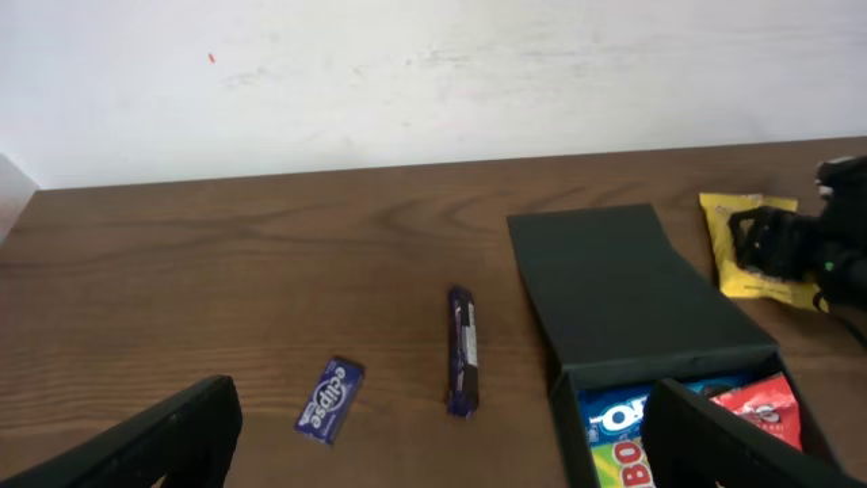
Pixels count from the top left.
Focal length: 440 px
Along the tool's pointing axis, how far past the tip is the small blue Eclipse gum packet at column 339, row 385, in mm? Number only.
264
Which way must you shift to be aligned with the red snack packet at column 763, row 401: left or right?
right
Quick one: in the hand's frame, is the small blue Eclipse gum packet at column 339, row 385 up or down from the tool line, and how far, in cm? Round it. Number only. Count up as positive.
-25
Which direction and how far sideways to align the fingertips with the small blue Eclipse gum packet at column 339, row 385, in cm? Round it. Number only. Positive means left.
10
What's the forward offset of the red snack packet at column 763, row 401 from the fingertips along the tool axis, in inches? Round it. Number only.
8
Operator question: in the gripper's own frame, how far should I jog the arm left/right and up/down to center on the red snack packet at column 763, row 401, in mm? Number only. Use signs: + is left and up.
-278, -211
